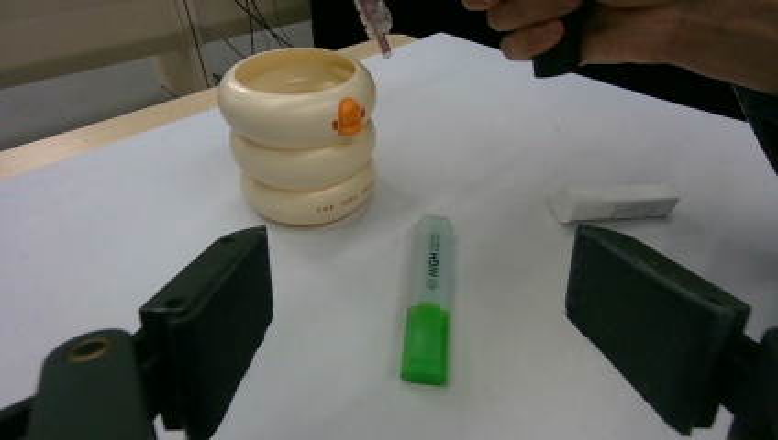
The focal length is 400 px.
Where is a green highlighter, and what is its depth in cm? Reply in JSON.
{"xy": [424, 351], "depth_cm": 20.8}
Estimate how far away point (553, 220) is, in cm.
30.7
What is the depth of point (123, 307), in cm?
23.8
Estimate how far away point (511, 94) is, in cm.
47.8
